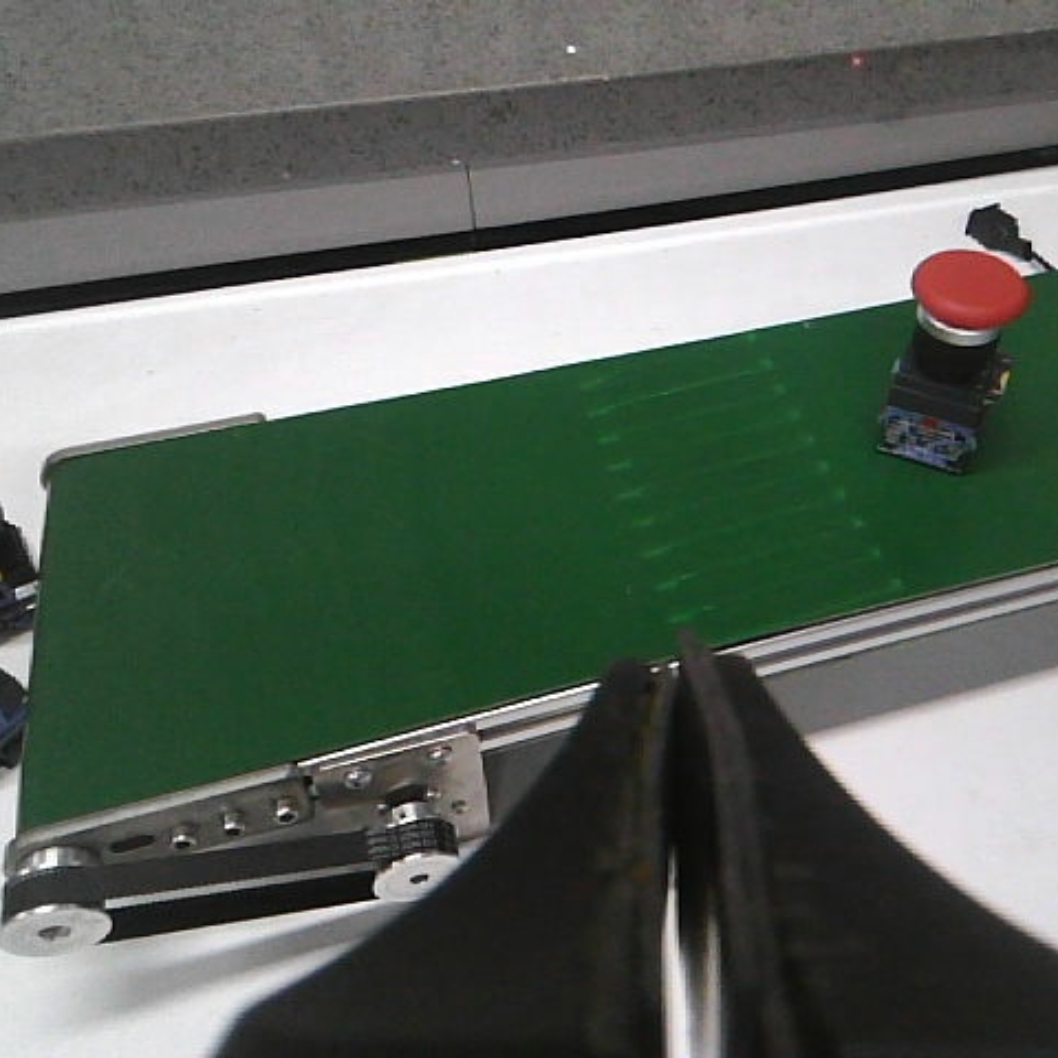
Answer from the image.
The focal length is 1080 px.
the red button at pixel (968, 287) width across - 1.4 in
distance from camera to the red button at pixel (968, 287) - 13.9 in
